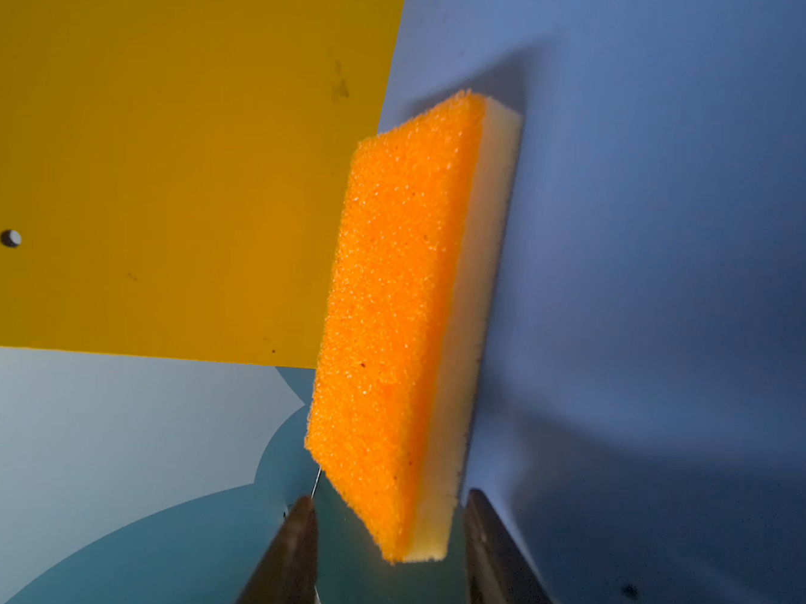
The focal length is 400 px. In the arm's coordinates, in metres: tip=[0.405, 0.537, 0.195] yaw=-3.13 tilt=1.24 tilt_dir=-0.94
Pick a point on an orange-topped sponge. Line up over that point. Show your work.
Orange-topped sponge: at (428, 190)
Where the gripper would land: (477, 505)
Gap right in the picture ≈ 0.017 m, ignoring height (the point only appears left of the landing spot because of the viewpoint)
Gap up in the picture ≈ 0.077 m
Picture right, in the arm's axes = (cos(yaw), sin(yaw)) = (cos(-3.13), sin(-3.13)) = (-1.000, -0.012)
Picture up, in the arm's axes = (-sin(yaw), cos(yaw)) = (0.012, -1.000)
Move = gap right × picture right + gap up × picture up = 0.017 × (-1.000, -0.012) + 0.077 × (0.012, -1.000) = (-0.016, -0.077) m
Goal = tip + move = (0.405, 0.537) + (-0.016, -0.077) = (0.389, 0.460) m
Distance to move = √((-0.016)² + (-0.077)²) = 0.079 m
Lined up to begin with (within 0.02 m)? 0.079 ≥ 0.02, so no
